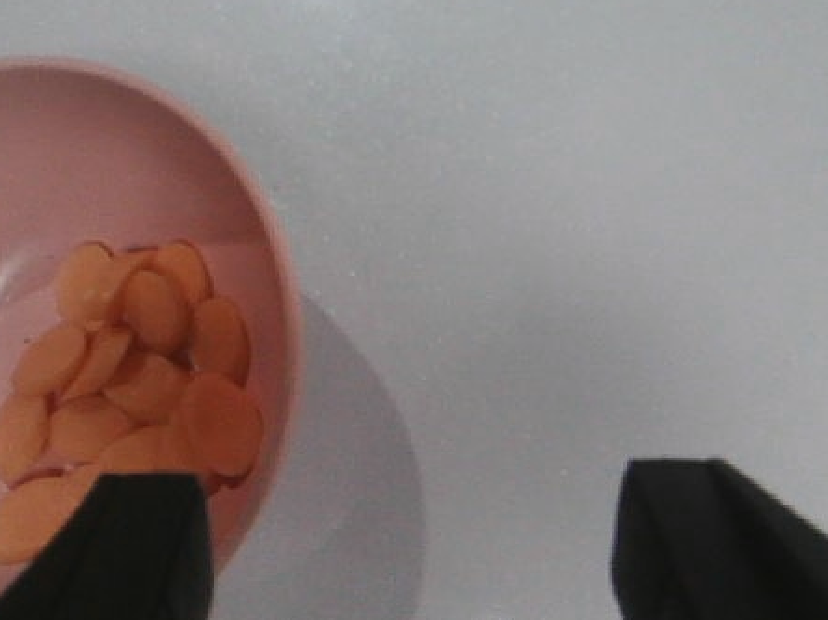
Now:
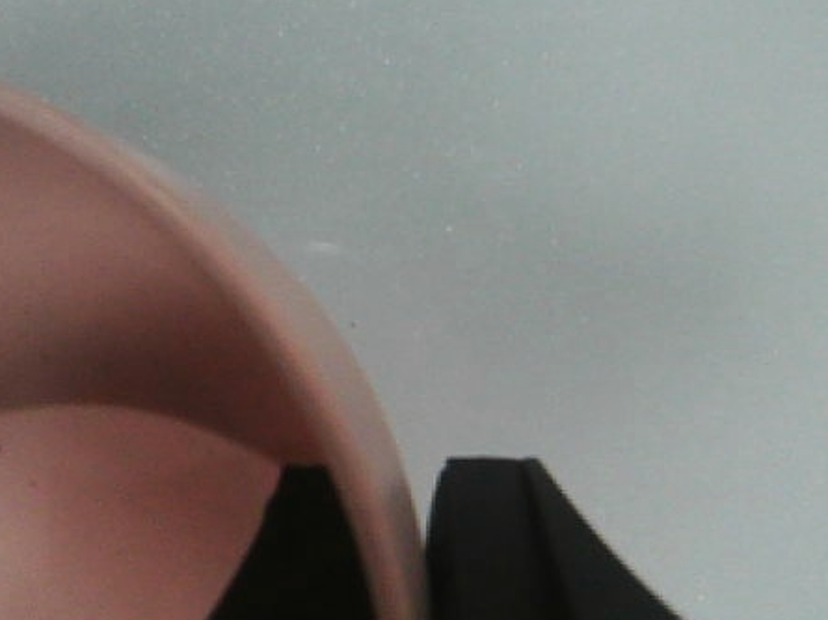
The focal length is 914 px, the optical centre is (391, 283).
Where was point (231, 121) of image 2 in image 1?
[148, 63]
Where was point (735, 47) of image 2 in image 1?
out of view
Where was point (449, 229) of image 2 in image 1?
[329, 100]
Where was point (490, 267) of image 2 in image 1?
[366, 120]
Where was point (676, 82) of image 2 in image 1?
out of view
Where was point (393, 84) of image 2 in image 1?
[266, 7]
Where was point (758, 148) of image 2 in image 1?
out of view
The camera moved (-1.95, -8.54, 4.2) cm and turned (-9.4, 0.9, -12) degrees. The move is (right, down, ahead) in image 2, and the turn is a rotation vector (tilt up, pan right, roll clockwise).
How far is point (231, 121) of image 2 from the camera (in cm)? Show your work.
Same point in image 1: (148, 63)
Lens distortion: small
With the camera's turn undone = (148, 63) rotated by (9.4, -0.9, 12) degrees = (188, -156)
Parallax in y = -156 - 121 = -277 px
Pixels from centre = -156 - 283 = -439 px
Depth = (focal length * move down - pixels from centre * move ahead) / parallax = (914 * (-8.54) - (-439) * 4.2) / (-277) = (-7805.56 - (-1843.8)) / (-277) = -5961.76 / (-277) = 21.5 cm
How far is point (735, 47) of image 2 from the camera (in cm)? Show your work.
Same point in image 1: out of view, so can't triangulate
Depth ≈ 20.5 cm
